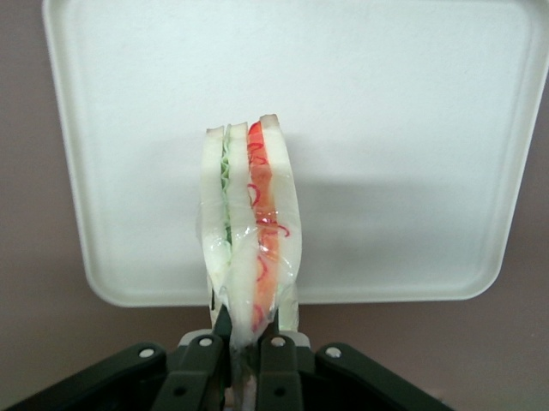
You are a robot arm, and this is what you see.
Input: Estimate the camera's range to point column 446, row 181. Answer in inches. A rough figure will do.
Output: 11 inches
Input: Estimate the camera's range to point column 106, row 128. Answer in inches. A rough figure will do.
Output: 10 inches
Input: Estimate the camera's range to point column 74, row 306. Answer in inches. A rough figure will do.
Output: 12 inches
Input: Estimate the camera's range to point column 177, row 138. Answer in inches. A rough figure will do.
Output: 11 inches
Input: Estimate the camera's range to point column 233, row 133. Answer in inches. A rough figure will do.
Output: 8 inches
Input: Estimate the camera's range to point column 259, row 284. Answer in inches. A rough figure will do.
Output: 6 inches
